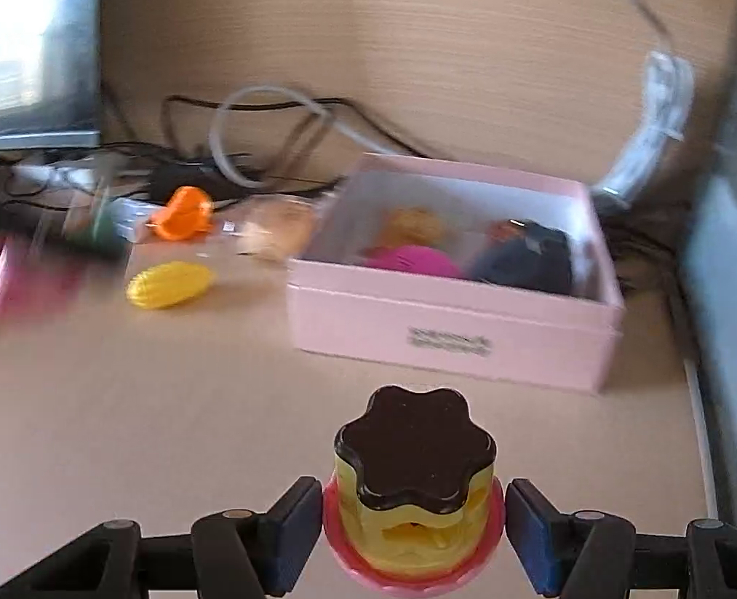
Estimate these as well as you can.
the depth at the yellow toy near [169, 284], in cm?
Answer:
38.7
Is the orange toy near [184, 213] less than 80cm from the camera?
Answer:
Yes.
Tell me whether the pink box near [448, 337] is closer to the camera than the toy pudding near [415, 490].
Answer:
No.
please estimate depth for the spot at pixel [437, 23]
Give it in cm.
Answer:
45.0
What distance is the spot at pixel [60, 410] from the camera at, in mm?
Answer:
314
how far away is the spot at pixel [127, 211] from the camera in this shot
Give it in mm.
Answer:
505
